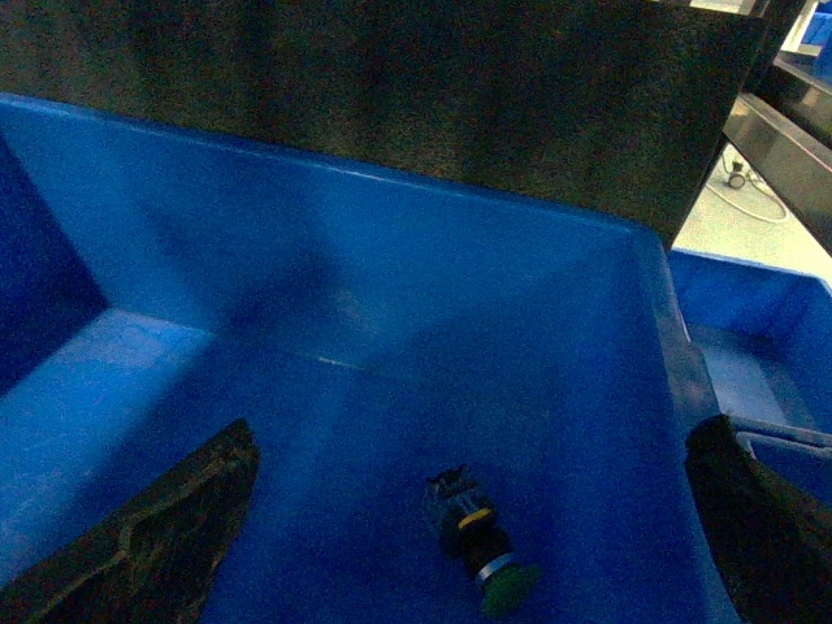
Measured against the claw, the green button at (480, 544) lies right.
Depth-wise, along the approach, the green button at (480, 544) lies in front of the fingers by 11.0 cm.
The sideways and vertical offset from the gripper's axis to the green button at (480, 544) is 1.9 cm to the right and 17.6 cm down.
